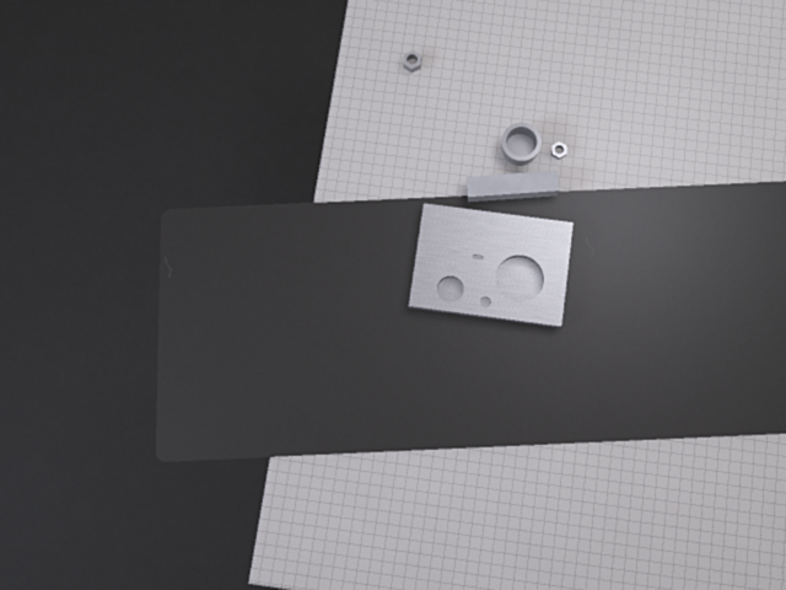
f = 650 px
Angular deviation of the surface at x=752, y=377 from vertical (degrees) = 90
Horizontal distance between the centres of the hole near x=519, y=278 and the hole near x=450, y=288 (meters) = 0.060
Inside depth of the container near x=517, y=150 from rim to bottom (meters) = 0.014
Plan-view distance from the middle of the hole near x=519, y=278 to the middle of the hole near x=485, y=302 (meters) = 0.036
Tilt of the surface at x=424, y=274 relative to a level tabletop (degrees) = 0
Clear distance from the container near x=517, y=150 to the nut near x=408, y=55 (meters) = 0.102
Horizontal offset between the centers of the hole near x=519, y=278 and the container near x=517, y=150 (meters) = 0.123
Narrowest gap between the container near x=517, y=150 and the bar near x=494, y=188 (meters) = 0.012
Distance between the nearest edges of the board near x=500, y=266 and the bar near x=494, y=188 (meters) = 0.010
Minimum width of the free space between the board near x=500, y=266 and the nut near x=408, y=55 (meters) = 0.130
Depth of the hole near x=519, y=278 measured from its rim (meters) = 0.010
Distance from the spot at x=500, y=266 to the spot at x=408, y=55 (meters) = 0.213
